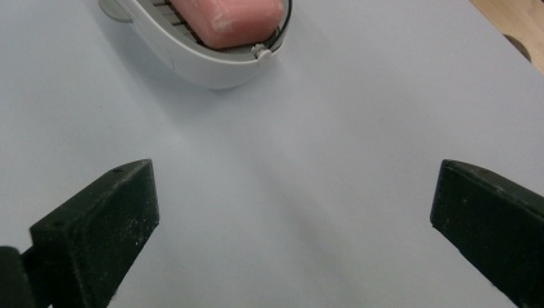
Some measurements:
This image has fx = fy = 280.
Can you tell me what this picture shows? A robot gripper's two dark fingers are open over a plain white surface, with a pinkish bar resting in a light-coloured slatted dish near the top edge.
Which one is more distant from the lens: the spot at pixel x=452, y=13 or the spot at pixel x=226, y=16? the spot at pixel x=452, y=13
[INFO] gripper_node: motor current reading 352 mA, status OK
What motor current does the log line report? 352 mA
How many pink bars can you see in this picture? There is one pink bar.
